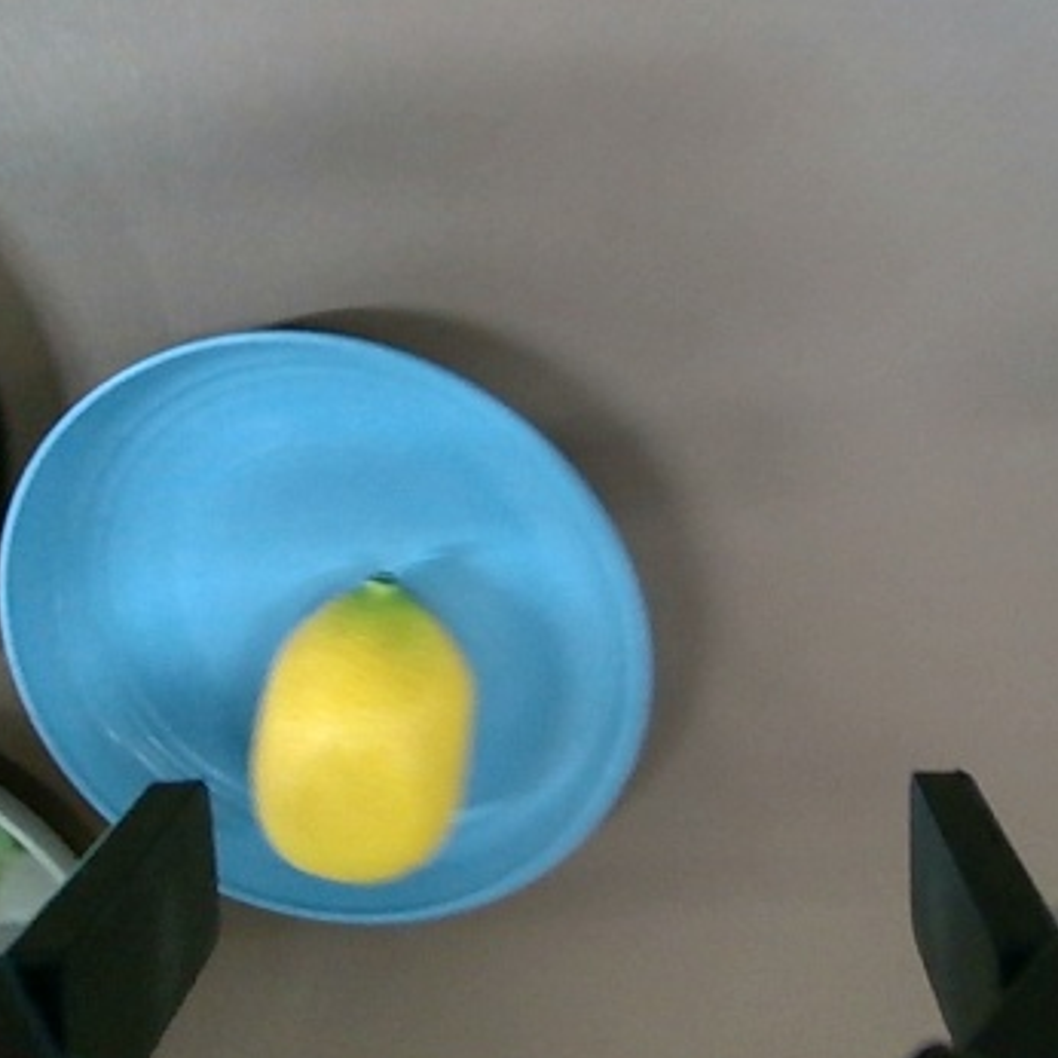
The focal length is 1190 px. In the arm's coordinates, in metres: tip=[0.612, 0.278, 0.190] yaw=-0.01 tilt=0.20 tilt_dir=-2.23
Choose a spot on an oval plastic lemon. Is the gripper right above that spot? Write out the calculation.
Oval plastic lemon: pixel (362, 756)
Spot straight below the gripper: (681, 385)
Gap right in the image ≈ -0.081 m
Gap up in the image ≈ -0.088 m
Image right, in the arm's axes = (cos(yaw), sin(yaw)) = (cos(-0.01), sin(-0.01)) = (1.000, -0.010)
Image up, in the arm's axes = (-sin(yaw), cos(yaw)) = (0.010, 1.000)
Move = gap right × image right + gap up × image up = -0.081 × (1.000, -0.010) + (-0.088) × (0.010, 1.000) = (-0.082, -0.087) m
Goal = tip + move = (0.612, 0.278) + (-0.082, -0.087) = (0.530, 0.191) m
Distance to move = √((-0.082)² + (-0.087)²) = 0.120 m
Lined up (within 0.02 m)? 0.120 ≥ 0.02, so no
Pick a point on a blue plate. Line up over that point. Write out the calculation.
Blue plate: pixel (252, 472)
Spot straight below the gripper: (681, 385)
Gap right in the image ≈ -0.131 m
Gap up in the image ≈ -0.028 m
Image right, in the arm's axes = (cos(yaw), sin(yaw)) = (cos(-0.01), sin(-0.01)) = (1.000, -0.010)
Image up, in the arm's axes = (-sin(yaw), cos(yaw)) = (0.010, 1.000)
Move = gap right × image right + gap up × image up = -0.131 × (1.000, -0.010) + (-0.028) × (0.010, 1.000) = (-0.131, -0.027) m
Goal = tip + move = (0.612, 0.278) + (-0.131, -0.027) = (0.481, 0.251) m
Distance to move = √((-0.131)² + (-0.027)²) = 0.134 m
Lined up before the move (within 0.02 m)? 0.134 ≥ 0.02, so no
